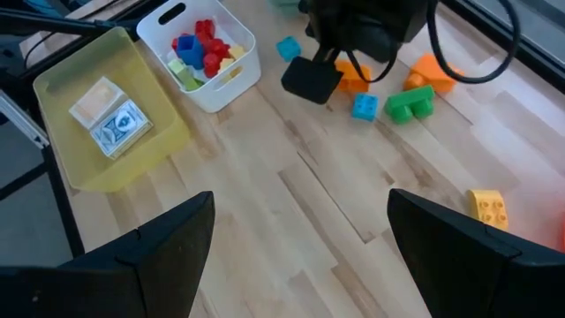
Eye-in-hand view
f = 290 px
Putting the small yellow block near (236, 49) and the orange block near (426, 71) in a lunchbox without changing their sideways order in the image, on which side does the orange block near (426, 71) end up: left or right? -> right
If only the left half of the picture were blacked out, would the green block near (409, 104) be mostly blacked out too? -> no
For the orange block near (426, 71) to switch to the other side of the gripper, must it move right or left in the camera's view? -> left
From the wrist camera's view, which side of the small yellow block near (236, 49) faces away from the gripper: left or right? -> left
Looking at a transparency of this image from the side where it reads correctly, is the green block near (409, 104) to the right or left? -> right
